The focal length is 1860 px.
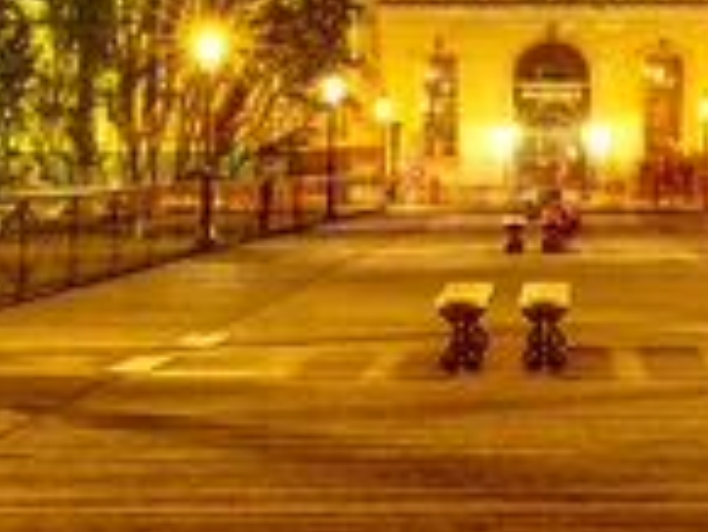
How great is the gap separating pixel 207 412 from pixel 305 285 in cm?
1110

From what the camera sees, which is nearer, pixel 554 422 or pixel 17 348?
pixel 554 422

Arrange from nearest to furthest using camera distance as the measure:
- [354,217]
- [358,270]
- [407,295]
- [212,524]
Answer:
1. [212,524]
2. [407,295]
3. [358,270]
4. [354,217]

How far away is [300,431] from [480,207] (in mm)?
44486

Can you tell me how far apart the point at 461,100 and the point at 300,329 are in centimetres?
4693

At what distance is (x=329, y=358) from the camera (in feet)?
46.1

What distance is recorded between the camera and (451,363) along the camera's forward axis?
1302cm

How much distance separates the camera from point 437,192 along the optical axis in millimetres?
57608

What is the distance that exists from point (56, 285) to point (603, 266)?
7743 millimetres

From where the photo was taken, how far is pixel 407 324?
55.3 feet

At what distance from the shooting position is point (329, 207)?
44.2 m

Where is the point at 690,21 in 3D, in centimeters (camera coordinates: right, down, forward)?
(1136, -828, 6204)

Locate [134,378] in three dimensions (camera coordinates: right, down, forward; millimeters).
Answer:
(-1427, 739, 12927)

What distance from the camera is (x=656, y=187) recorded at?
53.8 meters

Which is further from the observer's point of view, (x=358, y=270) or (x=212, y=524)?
(x=358, y=270)

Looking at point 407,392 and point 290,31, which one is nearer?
point 407,392

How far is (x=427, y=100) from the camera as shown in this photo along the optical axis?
63.1 meters

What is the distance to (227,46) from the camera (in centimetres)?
3819

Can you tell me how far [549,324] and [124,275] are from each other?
38.7 feet

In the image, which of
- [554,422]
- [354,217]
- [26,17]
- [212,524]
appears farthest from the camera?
[354,217]

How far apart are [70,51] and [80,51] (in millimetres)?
284

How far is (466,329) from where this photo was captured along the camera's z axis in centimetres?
1304

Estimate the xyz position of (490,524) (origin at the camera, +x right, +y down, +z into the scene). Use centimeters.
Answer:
(55, 103, 747)
